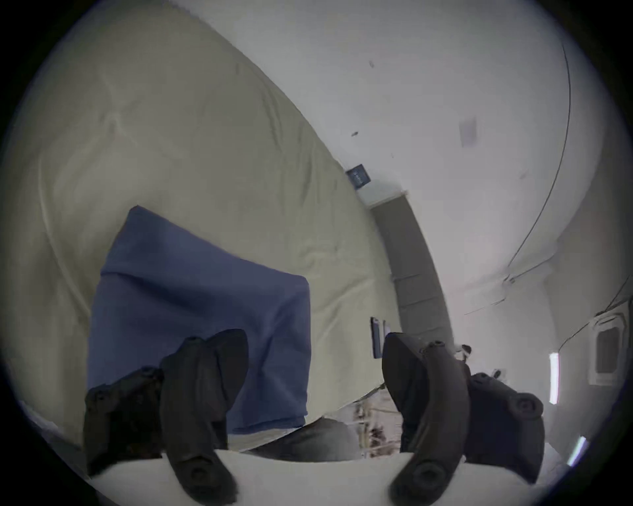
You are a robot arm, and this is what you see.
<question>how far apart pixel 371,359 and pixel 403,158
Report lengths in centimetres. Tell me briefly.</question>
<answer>Best guess: 122.2 centimetres.</answer>
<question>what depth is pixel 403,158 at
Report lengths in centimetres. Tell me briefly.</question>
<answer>Depth: 109.7 centimetres.</answer>
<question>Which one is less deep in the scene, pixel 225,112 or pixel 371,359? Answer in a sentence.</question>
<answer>The closer one is pixel 225,112.</answer>
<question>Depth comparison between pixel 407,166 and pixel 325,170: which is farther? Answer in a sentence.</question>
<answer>I'd go with pixel 407,166.</answer>
